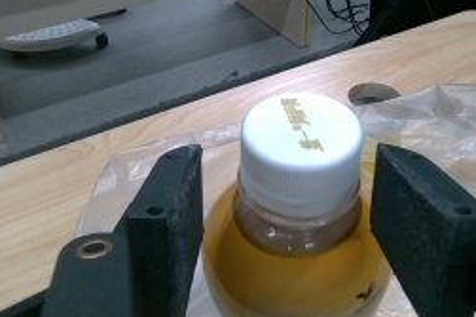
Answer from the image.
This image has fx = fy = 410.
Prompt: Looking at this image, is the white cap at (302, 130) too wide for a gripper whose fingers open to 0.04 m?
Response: No.

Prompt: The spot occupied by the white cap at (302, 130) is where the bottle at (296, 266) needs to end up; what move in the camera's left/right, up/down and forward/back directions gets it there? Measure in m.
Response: 0.000 m to the right, then 0.029 m up, then 0.008 m back.

